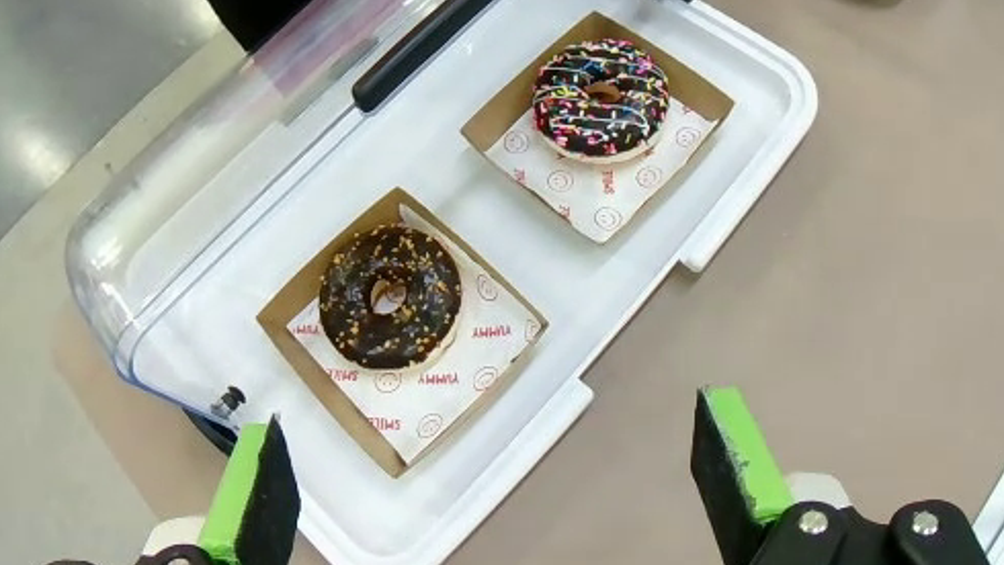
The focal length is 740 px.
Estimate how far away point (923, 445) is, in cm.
39.2
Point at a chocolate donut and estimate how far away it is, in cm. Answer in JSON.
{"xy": [392, 256], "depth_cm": 46.7}
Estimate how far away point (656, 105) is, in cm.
48.3
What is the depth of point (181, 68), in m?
1.85
